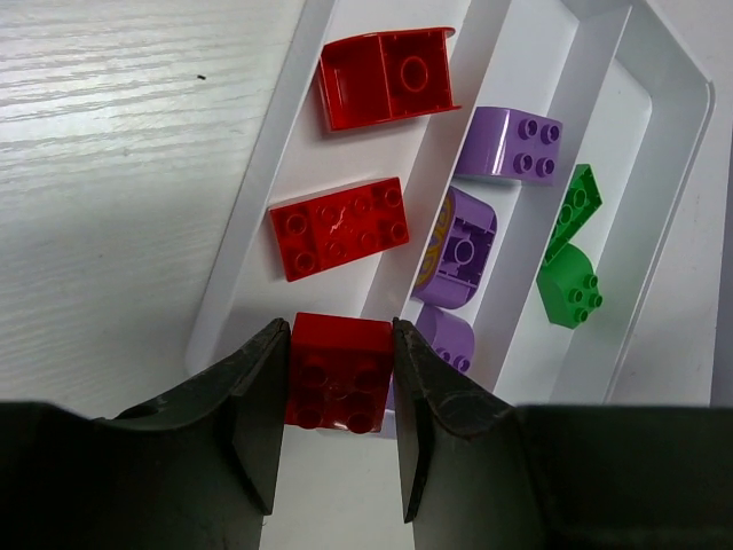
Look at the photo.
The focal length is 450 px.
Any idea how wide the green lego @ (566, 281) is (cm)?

3.8

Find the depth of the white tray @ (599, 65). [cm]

25.3

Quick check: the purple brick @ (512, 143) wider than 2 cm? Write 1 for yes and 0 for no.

1

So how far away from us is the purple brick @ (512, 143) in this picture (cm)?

21.2

